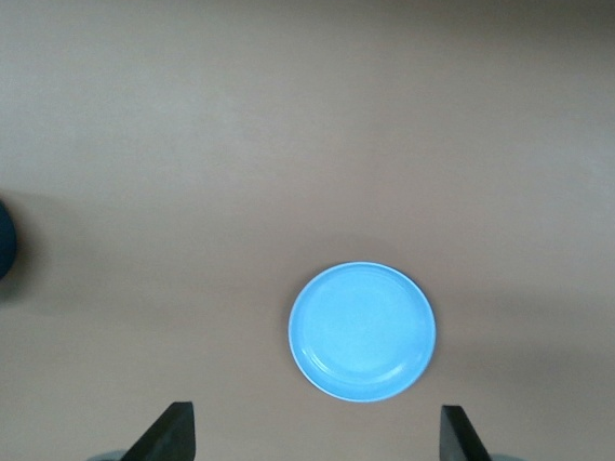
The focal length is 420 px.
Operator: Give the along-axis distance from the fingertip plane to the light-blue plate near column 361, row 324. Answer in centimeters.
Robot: Approx. 41.4 cm.
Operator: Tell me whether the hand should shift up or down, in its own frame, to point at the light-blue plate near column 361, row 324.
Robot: The gripper should go down.
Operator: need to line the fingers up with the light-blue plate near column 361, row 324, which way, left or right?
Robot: From what I can see, right.
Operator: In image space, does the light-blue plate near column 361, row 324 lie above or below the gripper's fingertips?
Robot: The light-blue plate near column 361, row 324 appears above the gripper's fingertips in the camera image.
